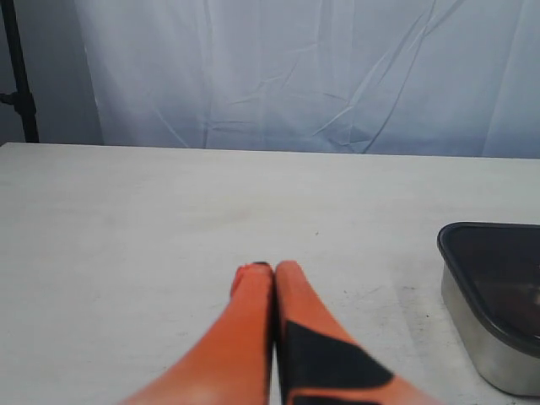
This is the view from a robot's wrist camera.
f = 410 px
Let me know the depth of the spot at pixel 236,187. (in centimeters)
It's roughly 58.3 centimeters from the lens.
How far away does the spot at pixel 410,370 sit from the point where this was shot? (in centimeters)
That's 33.1 centimeters.
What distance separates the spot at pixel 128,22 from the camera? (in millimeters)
681 millimeters, roughly.
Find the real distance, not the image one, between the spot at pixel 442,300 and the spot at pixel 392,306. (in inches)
approx 2.0 inches
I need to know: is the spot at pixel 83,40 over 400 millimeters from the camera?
Yep.
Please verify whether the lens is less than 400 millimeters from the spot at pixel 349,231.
Nope.
